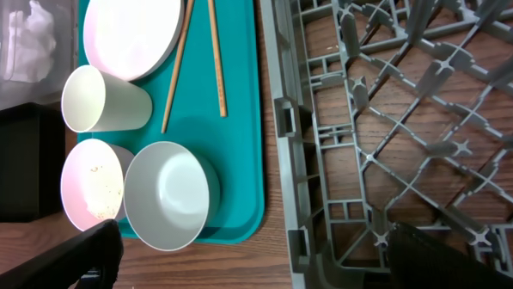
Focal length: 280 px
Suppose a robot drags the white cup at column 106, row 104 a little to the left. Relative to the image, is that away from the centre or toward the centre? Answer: Away from the centre
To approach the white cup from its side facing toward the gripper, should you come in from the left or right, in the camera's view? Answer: Right
